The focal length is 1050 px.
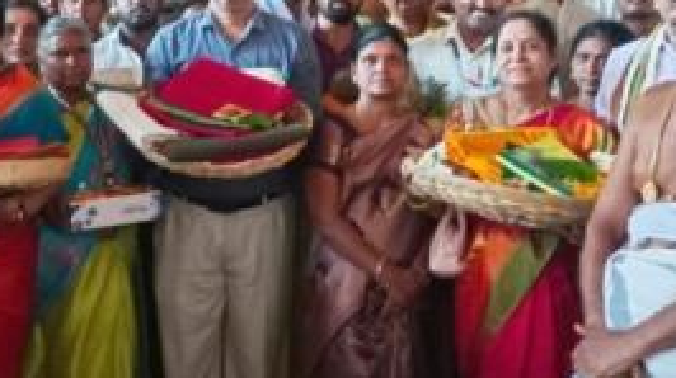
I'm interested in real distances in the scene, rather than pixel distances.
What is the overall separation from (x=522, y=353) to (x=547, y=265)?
235 millimetres

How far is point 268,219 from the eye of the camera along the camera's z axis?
322cm

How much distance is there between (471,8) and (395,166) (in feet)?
3.22

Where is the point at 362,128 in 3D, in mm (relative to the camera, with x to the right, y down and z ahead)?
(69, -178, 3039)

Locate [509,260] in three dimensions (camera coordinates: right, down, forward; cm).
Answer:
(43, 18, 270)

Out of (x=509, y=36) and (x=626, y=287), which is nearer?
(x=626, y=287)

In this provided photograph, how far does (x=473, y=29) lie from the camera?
374 cm

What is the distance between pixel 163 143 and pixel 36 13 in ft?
2.78

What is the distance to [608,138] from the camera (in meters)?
2.71

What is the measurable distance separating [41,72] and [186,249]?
2.29ft

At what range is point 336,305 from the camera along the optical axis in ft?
9.62

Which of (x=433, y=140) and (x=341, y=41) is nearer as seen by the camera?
(x=433, y=140)

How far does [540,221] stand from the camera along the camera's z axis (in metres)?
2.44

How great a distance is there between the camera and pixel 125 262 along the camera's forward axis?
3.12 metres

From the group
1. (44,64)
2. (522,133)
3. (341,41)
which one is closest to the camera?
(522,133)

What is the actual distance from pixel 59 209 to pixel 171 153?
389mm

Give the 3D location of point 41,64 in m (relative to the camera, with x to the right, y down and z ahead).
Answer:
(-0.89, -0.38, 3.11)

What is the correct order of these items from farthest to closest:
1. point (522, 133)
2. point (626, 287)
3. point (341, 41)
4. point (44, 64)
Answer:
point (341, 41)
point (44, 64)
point (522, 133)
point (626, 287)

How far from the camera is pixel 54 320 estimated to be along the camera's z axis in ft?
10.0

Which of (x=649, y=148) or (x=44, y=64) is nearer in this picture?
(x=649, y=148)

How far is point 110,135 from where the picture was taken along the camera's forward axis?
3.16m

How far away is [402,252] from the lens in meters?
2.93

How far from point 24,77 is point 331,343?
44.4 inches
